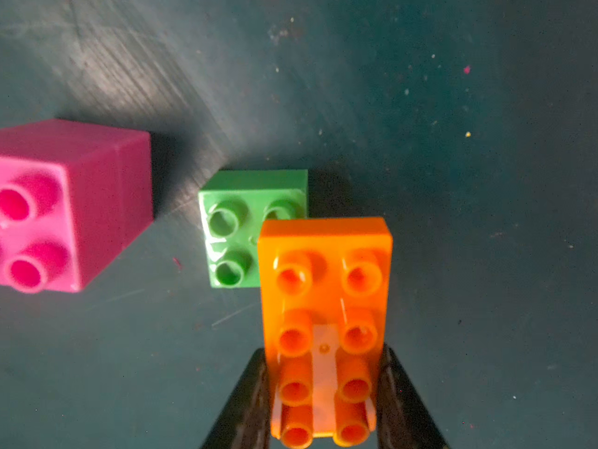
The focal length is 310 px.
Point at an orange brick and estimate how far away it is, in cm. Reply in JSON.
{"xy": [325, 259], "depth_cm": 7.6}
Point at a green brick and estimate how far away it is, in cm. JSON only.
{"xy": [244, 199], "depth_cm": 9.4}
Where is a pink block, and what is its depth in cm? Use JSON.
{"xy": [33, 197], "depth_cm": 6.8}
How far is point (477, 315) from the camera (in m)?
0.138
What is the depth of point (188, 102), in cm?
10.6
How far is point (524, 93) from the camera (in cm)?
11.0
